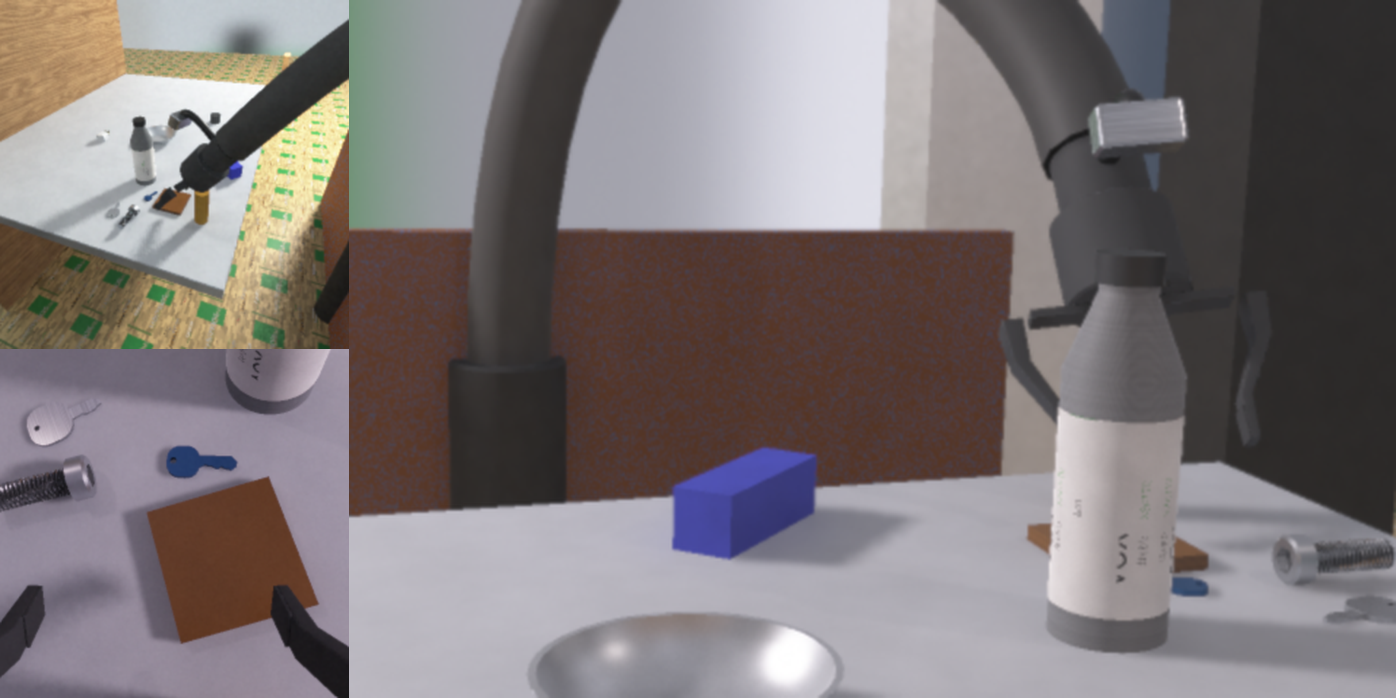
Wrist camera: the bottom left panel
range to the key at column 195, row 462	217 mm
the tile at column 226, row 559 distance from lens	197 mm
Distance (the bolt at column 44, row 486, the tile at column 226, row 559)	105 mm
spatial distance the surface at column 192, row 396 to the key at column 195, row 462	45 mm
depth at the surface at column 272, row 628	196 mm
